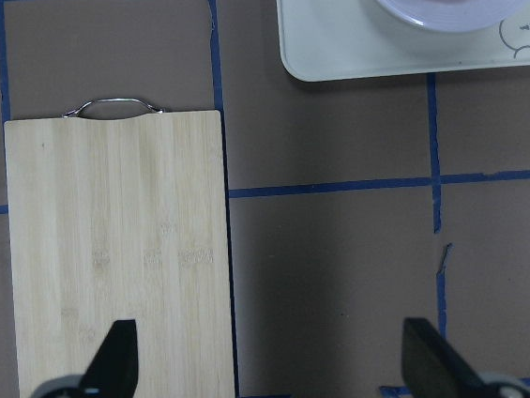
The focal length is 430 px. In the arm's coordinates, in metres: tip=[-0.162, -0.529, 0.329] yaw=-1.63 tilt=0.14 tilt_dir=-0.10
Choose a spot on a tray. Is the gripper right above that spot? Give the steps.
Tray: pixel (337, 32)
Going straight down, the gripper lands at: (245, 231)
Gap right in the picture ≈ 0.109 m
Gap up in the picture ≈ 0.222 m
Picture right, in the arm's axes = (cos(yaw), sin(yaw)) = (cos(-1.63), sin(-1.63)) = (-0.059, -0.998)
Picture up, in the arm's axes = (-sin(yaw), cos(yaw)) = (0.998, -0.059)
Move = gap right × picture right + gap up × picture up = 0.109 × (-0.059, -0.998) + 0.222 × (0.998, -0.059) = (0.215, -0.122) m
New position = tip + move = (-0.162, -0.529) + (0.215, -0.122) = (0.053, -0.651) m
Length of the move = √(0.215² + (-0.122)²) = 0.247 m
Lined up (within 0.02 m)? 0.247 ≥ 0.02, so no
